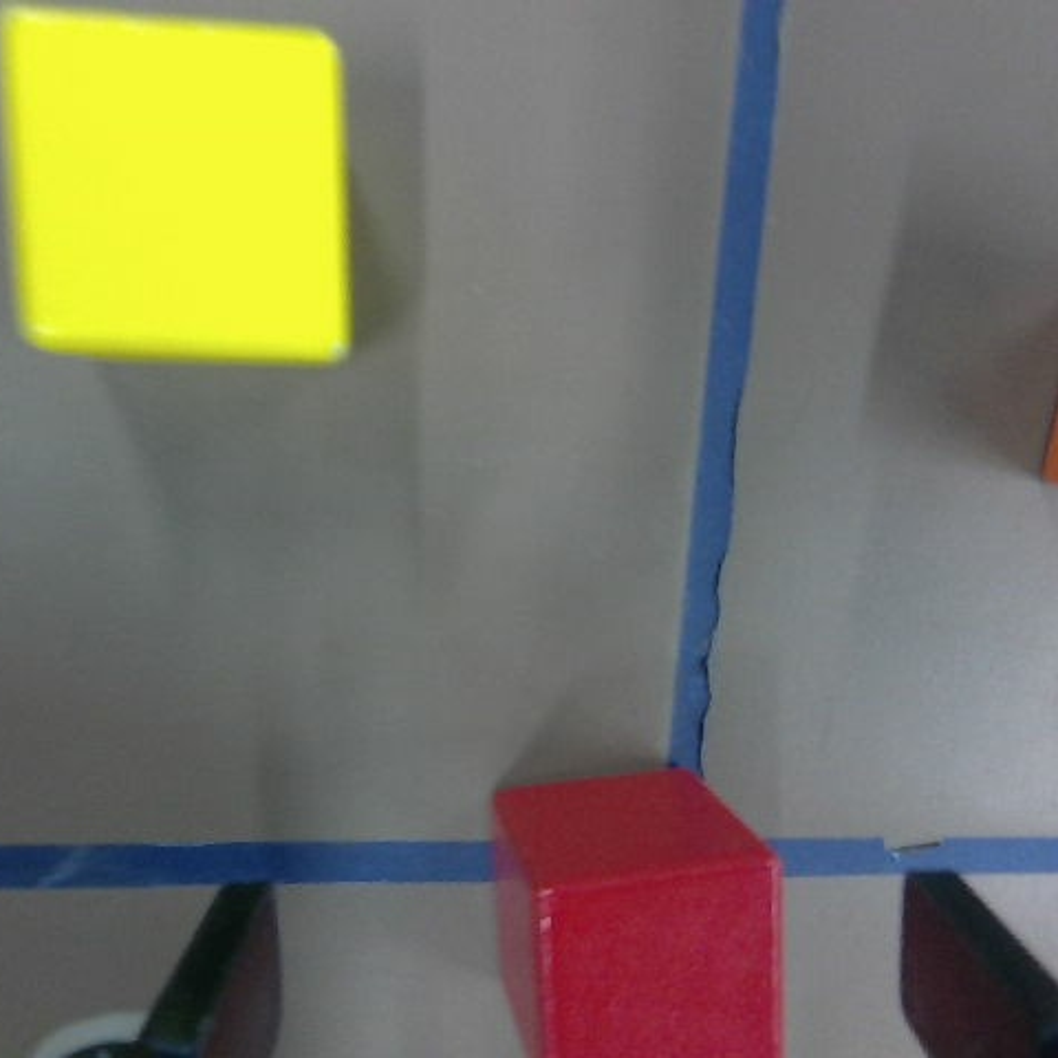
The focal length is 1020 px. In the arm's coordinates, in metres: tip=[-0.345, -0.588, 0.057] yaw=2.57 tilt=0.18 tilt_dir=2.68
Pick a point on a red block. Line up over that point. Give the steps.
Red block: at (635, 891)
Spot straight below the gripper: (500, 757)
Gap right in the picture ≈ 0.016 m
Gap up in the picture ≈ -0.012 m
Picture right, in the arm's axes = (cos(yaw), sin(yaw)) = (cos(2.57), sin(2.57)) = (-0.841, 0.541)
Picture up, in the arm's axes = (-sin(yaw), cos(yaw)) = (-0.541, -0.841)
Move = gap right * picture right + gap up * picture up = 0.016 * (-0.841, 0.541) + (-0.012) * (-0.541, -0.841) = (-0.007, 0.019) m
New position = tip + move = (-0.345, -0.588) + (-0.007, 0.019) = (-0.352, -0.569) m
Length of the move = sqrt((-0.007)^2 + 0.019^2) = 0.02025 m
Lined up already (within 0.02 m)? 0.02025 >= 0.02, so no
